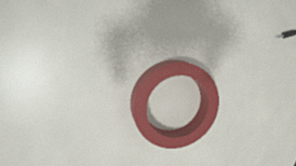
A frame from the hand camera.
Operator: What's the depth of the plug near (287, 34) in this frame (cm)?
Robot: 31.3 cm
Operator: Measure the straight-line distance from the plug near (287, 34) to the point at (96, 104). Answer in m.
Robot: 0.276 m
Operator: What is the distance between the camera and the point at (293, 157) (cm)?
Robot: 38.6 cm
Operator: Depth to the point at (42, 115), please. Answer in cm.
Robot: 27.3 cm
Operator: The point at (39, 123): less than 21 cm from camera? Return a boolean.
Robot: False
